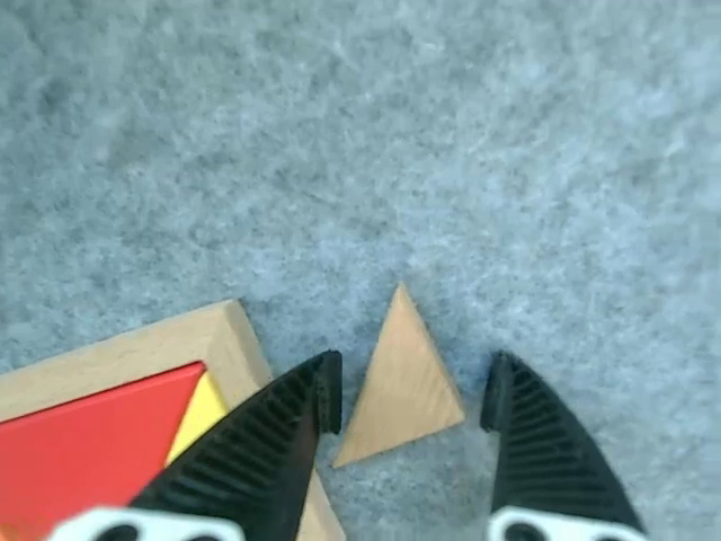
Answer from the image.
Given 60 millimetres, is the spot at 418,103 nearer the camera than that?

No

Checking: how far is the spot at 16,514 from my camera right now (mm)? Roughly is fine. Use a full sentence.

The camera is separated from the spot at 16,514 by 137 millimetres.

How far are the plain wood triangle at 400,378 and the spot at 16,514 from each other (mm)? Roughly is fine. Use a full sentence.

A string stretched from the plain wood triangle at 400,378 to the spot at 16,514 would measure 114 millimetres.

Find the depth of the plain wood triangle at 400,378. Report lengths in mm. Roughly is fine. Use a full sentence.

From the lens, the plain wood triangle at 400,378 is about 113 millimetres away.

Give the 3D distance separating the spot at 418,103 and the spot at 430,382. Report lengths in mm. Roughly is fine. Use a full sentence.

The distance separating the spot at 418,103 and the spot at 430,382 is roughly 59 millimetres.

Camera-to-spot at 463,374 range (mm)? Roughly is fine. Use a full sentence.

Along the camera's viewing axis, the spot at 463,374 is 120 millimetres out.

The spot at 629,429 from the spot at 463,374, distance (mm)? Roughly is fine. Use a full sentence.

The spot at 629,429 and the spot at 463,374 sit about 41 millimetres from each other.

